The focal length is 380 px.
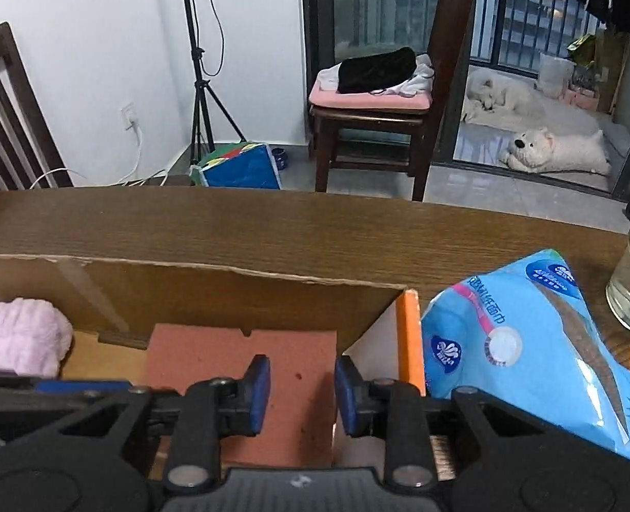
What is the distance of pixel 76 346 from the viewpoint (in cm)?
21.5

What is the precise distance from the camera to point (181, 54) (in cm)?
142.0

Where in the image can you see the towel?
(14, 335)

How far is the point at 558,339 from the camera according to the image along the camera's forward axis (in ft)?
0.47

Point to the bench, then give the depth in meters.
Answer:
(250, 227), 0.298 meters

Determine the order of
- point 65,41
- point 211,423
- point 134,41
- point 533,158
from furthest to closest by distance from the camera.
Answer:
1. point 533,158
2. point 134,41
3. point 65,41
4. point 211,423

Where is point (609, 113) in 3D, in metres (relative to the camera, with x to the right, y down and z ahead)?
(2.417, -1.197, 2.270)

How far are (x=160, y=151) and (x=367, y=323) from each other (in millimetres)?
1582

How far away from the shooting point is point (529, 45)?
94.84 inches

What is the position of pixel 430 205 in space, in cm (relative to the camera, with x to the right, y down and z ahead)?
(9.8, -4.3, 31.3)

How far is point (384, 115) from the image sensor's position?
3.861 feet

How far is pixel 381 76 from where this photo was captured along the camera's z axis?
117.2 cm

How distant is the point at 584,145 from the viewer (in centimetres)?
165.9

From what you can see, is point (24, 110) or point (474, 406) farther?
point (24, 110)

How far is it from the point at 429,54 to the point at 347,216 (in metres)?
1.23

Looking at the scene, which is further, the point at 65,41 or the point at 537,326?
the point at 65,41

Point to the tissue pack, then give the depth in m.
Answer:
[532, 350], 0.145 m

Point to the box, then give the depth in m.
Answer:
(178, 283), 0.183 m

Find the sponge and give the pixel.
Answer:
(241, 363)

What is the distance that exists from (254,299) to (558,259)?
16.7cm

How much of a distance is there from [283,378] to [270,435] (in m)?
0.03

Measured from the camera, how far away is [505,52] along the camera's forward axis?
253.7 centimetres
